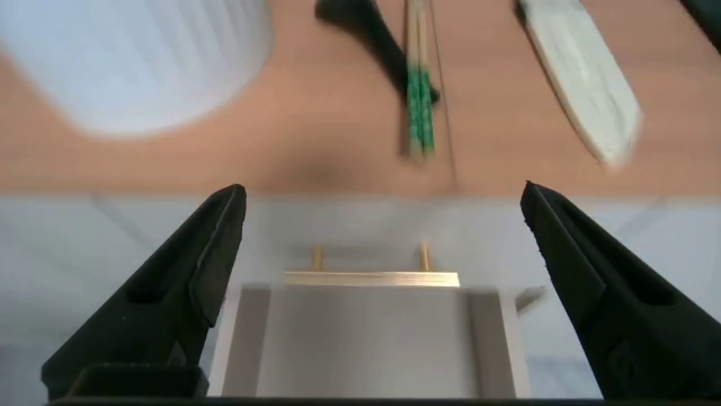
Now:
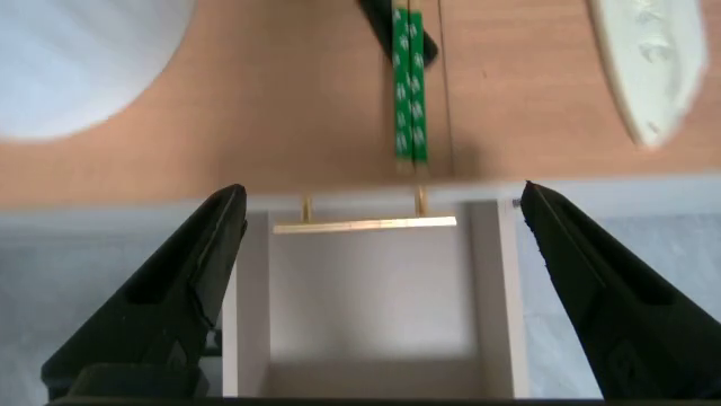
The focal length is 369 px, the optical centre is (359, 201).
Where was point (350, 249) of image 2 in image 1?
[357, 351]
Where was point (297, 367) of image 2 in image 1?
out of view
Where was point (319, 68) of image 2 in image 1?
[352, 108]
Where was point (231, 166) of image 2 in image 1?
[278, 168]
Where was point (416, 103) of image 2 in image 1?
[425, 122]
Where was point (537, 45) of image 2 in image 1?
[514, 101]
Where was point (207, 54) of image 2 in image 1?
[272, 97]
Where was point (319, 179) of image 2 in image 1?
[347, 180]
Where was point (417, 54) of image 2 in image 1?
[425, 94]
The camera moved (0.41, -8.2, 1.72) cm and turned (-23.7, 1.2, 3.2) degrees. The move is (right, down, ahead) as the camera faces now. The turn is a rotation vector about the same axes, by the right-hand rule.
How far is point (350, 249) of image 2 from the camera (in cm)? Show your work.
Match in image 1: (357, 351)
Lens distortion: small
With the camera's turn undone = (357, 351) rotated by (23.7, -1.2, -3.2) degrees = (353, 191)
Parallax in y = 191 - 249 = -58 px
Pixels from centre = 191 - 201 = -10 px
Depth = (focal length * move down - pixels from centre * move ahead) / parallax = (369 * (-8.2) - (-10) * 1.72) / (-58) = (-3025.8 - (-17.2)) / (-58) = -3008.6 / (-58) = 51.9 cm
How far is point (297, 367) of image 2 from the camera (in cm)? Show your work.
Match in image 1: out of view, so can't triangulate
Depth by eye ≈ 54.5 cm
